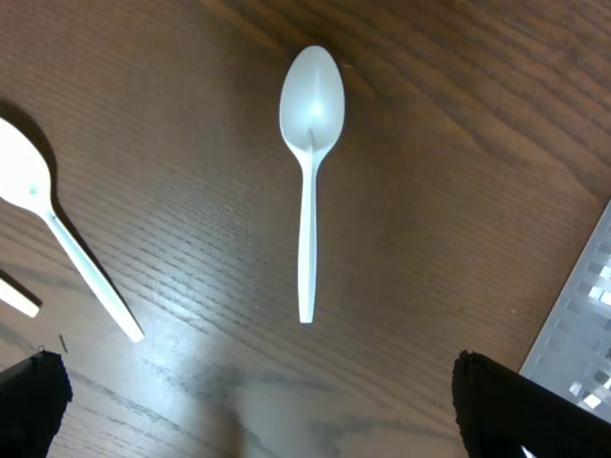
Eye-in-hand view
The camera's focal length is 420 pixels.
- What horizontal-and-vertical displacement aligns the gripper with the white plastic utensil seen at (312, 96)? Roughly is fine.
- 34 millimetres to the right; 37 millimetres up
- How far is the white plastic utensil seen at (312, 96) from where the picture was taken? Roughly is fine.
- 238 millimetres
